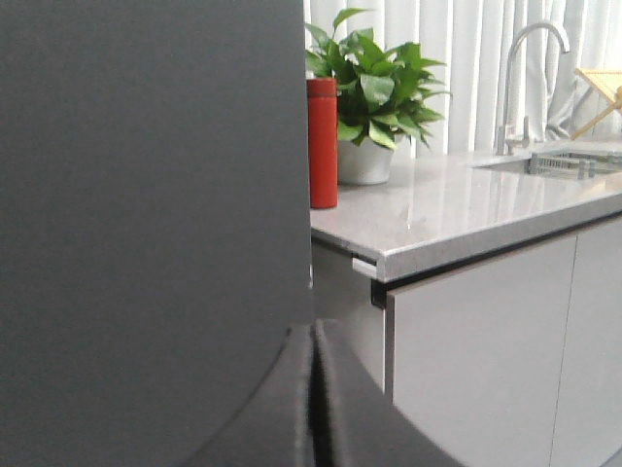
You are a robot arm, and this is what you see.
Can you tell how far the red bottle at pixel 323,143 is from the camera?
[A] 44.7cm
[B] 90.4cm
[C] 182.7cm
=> B
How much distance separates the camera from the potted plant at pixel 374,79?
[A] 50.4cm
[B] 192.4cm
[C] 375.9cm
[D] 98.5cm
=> D
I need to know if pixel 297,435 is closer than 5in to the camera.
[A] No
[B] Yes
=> B
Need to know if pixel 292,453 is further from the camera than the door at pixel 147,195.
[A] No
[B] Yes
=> A
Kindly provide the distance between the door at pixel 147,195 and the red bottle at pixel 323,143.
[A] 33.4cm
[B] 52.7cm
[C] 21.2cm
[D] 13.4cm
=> B
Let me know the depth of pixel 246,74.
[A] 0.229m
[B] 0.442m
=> B
